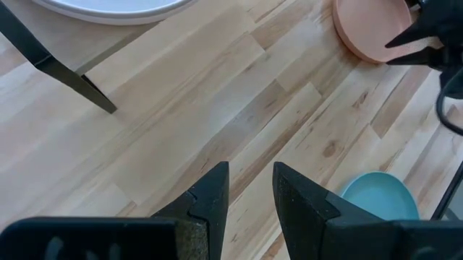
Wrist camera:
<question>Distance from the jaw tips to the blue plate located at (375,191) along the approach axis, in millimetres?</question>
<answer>259</answer>
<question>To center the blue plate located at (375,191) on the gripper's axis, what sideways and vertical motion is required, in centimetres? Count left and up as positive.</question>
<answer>(-24.3, -18.7)</answer>
